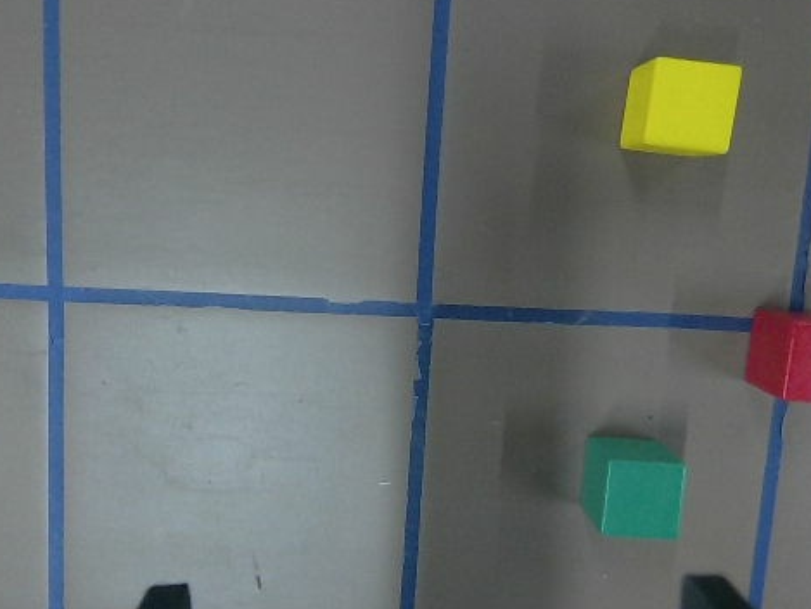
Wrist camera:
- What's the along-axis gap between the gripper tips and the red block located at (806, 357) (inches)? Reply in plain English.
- It's 12.5 in.
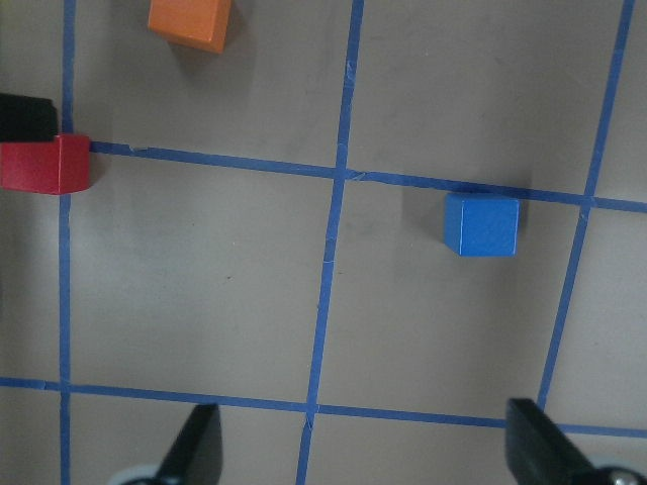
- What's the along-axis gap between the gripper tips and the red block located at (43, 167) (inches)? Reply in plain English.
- It's 8.8 in.
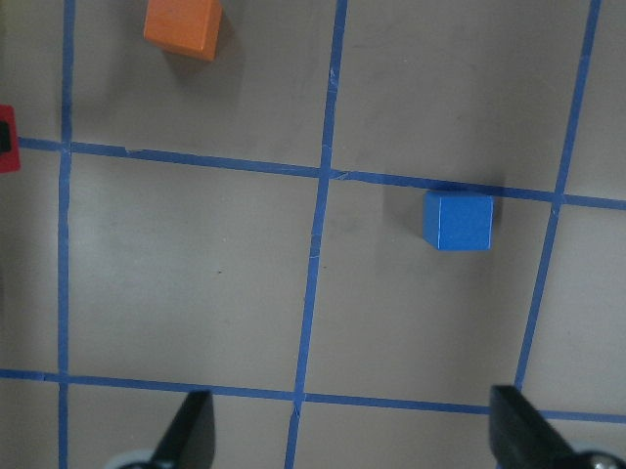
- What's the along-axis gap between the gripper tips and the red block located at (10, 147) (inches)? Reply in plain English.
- It's 8.0 in.
